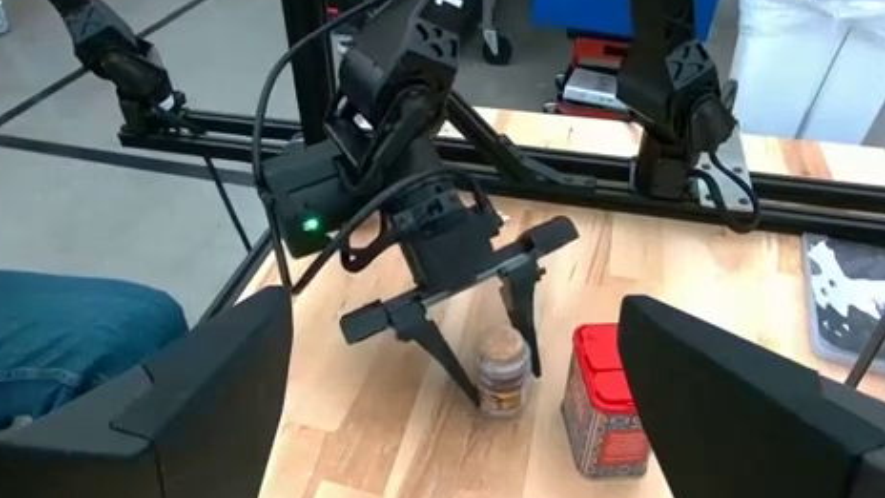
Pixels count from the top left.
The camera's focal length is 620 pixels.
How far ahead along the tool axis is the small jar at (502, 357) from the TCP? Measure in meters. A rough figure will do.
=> 0.27 m
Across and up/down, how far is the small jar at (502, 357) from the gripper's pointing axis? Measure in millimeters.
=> 59 mm right; 190 mm down
